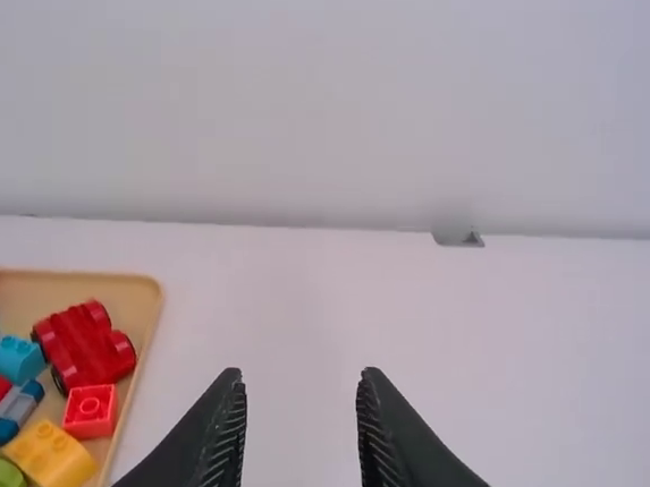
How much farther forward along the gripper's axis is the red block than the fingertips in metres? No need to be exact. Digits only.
0.16

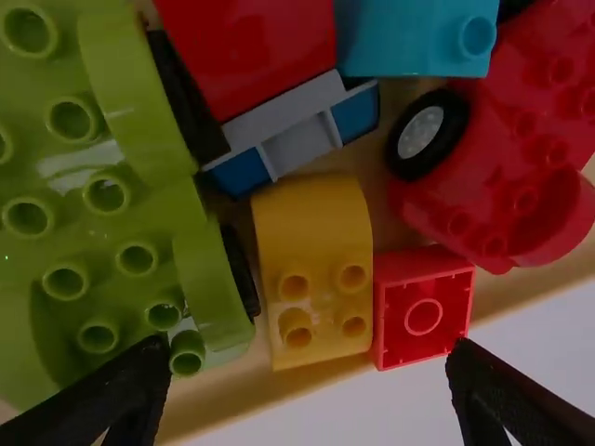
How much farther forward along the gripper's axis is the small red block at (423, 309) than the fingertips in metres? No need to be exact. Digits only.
0.02

